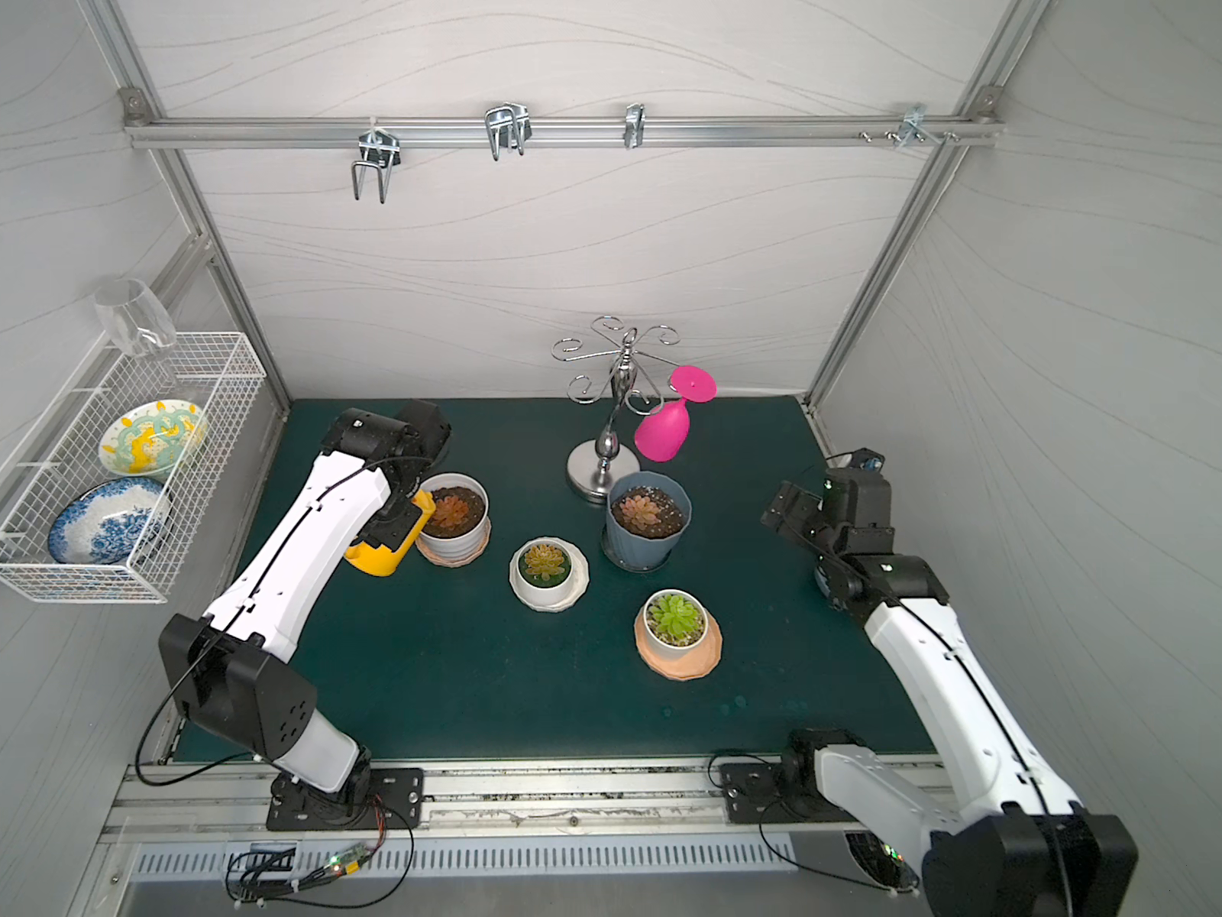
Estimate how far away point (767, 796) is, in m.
0.75
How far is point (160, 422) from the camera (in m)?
0.72
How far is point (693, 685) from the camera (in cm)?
85.3
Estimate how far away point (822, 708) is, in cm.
83.2
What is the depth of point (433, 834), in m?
0.73
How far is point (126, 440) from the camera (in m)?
0.70
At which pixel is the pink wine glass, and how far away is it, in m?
(663, 433), 0.965 m
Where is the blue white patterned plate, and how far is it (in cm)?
(111, 522), 64.4 cm
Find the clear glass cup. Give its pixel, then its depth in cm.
(124, 305), 64.3 cm
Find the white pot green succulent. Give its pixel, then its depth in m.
(675, 622), 0.805 m
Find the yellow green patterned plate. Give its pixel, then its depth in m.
(154, 436), 0.723 m
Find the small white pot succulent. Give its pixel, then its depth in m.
(551, 575), 0.896 m
